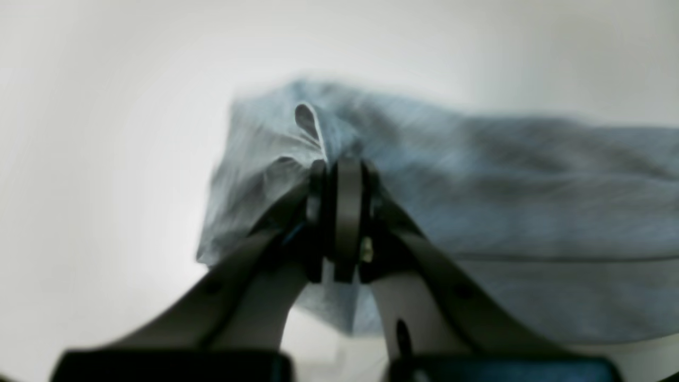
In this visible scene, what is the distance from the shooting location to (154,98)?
0.238m

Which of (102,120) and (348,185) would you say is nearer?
(348,185)

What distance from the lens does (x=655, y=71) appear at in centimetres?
22.2

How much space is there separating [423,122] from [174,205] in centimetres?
20.9

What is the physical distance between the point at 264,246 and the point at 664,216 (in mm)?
268

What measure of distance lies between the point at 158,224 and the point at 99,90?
0.407ft

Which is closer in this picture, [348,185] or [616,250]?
[348,185]

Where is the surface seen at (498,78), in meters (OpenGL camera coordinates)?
(0.121, 0.092, -0.227)

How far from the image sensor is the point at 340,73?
232 mm

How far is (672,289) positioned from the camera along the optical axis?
0.185m

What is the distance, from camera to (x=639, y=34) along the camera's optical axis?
223 millimetres

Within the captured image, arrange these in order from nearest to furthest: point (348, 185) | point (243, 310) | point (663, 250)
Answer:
1. point (243, 310)
2. point (348, 185)
3. point (663, 250)

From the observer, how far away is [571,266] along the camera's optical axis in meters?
0.193

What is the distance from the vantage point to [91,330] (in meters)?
0.232

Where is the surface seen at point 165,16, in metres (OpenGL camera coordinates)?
(-0.150, 0.149, -0.239)

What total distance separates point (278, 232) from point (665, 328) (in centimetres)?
26.1

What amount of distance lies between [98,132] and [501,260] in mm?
331

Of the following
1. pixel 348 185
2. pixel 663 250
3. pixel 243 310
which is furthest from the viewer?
pixel 663 250

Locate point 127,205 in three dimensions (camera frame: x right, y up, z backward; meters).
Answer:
(-0.179, -0.009, -0.236)

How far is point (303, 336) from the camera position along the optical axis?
0.225 metres

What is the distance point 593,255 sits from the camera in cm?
19.2

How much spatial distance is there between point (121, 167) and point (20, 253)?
11.4 centimetres

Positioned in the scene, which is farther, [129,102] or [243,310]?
[129,102]
